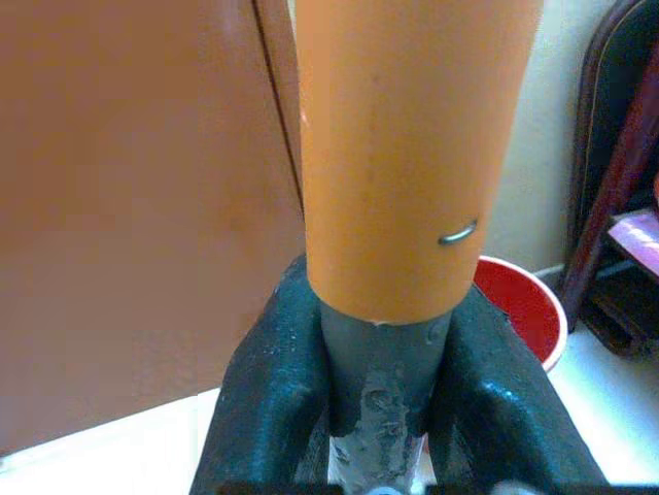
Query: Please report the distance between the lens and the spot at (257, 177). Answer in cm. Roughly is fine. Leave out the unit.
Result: 65
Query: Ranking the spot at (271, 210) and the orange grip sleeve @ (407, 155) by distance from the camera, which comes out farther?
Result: spot at (271, 210)
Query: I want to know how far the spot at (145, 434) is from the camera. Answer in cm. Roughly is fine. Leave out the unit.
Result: 89
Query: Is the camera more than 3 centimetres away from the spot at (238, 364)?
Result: Yep
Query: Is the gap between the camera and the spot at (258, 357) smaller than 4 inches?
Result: Yep
